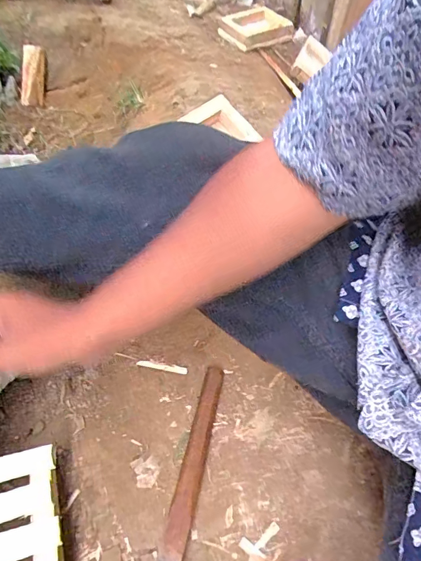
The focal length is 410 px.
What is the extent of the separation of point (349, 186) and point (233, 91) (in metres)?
0.671

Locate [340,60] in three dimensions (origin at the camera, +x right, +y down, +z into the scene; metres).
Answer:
(0.088, -0.148, 0.278)

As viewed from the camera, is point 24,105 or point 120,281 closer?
point 120,281

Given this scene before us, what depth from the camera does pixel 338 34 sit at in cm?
105.6

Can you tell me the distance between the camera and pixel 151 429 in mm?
561

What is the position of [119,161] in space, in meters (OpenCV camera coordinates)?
(-0.094, -0.123, 0.426)

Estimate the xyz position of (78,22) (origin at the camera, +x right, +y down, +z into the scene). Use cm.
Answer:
(-34.1, -66.6, 106.8)

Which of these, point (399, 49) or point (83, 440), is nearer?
point (399, 49)

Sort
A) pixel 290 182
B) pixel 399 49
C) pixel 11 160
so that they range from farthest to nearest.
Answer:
pixel 11 160, pixel 290 182, pixel 399 49

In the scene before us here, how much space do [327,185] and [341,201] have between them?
0.66 inches

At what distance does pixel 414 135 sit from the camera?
0.252 meters

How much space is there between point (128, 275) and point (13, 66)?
854 millimetres

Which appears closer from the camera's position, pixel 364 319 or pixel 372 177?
pixel 372 177

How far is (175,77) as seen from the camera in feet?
2.862

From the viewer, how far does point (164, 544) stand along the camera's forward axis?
45.4cm

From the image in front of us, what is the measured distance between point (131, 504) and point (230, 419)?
162 millimetres

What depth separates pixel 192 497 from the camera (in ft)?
1.617

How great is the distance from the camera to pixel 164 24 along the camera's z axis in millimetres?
1161

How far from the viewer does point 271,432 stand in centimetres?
56.6

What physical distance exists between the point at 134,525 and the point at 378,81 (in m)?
0.513

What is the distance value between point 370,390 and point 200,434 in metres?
0.303

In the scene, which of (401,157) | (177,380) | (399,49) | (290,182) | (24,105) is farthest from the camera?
(24,105)

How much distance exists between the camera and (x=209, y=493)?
0.509 meters
